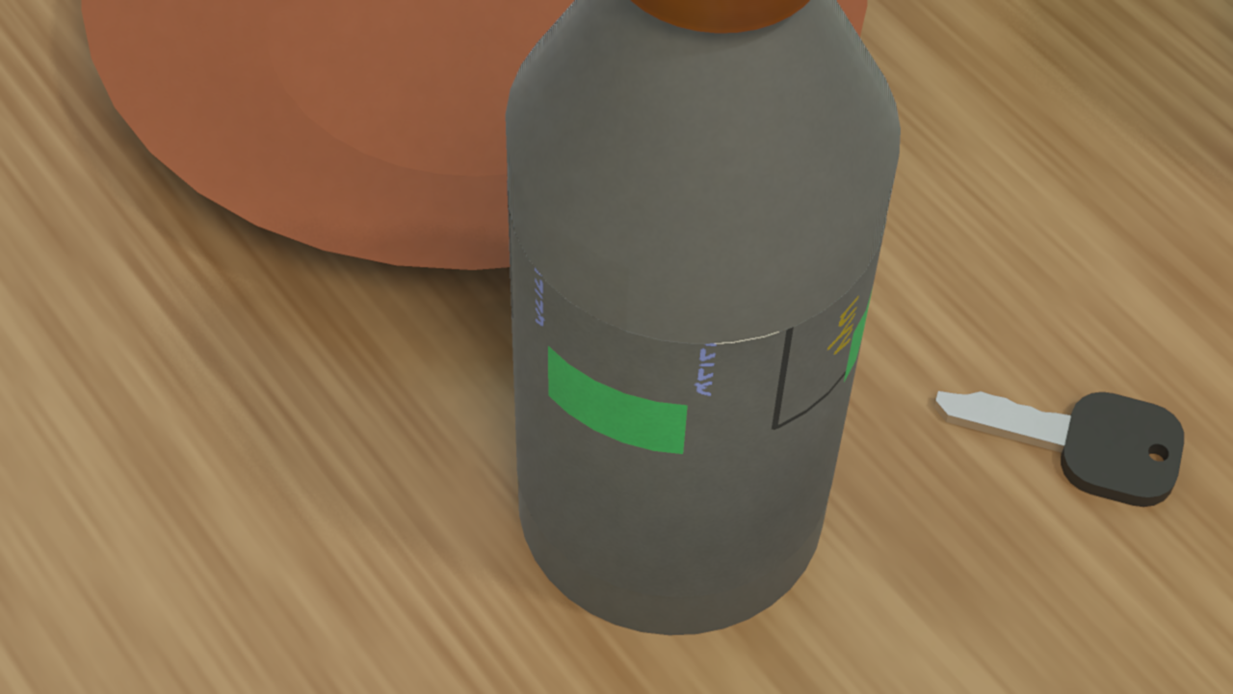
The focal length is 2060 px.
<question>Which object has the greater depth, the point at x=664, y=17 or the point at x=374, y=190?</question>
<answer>That's the point at x=374, y=190.</answer>
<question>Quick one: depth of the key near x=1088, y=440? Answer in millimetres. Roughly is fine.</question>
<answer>Close to 399 mm.</answer>
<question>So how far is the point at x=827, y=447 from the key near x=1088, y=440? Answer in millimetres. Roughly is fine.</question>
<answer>About 75 mm.</answer>
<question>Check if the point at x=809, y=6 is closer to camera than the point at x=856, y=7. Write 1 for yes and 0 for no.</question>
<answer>1</answer>
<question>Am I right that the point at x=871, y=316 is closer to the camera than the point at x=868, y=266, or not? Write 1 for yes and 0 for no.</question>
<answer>0</answer>
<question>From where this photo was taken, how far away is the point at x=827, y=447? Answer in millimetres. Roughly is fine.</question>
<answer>Estimated at 348 mm.</answer>
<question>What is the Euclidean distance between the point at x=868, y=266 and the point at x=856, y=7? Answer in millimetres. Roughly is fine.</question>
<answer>They're about 145 mm apart.</answer>
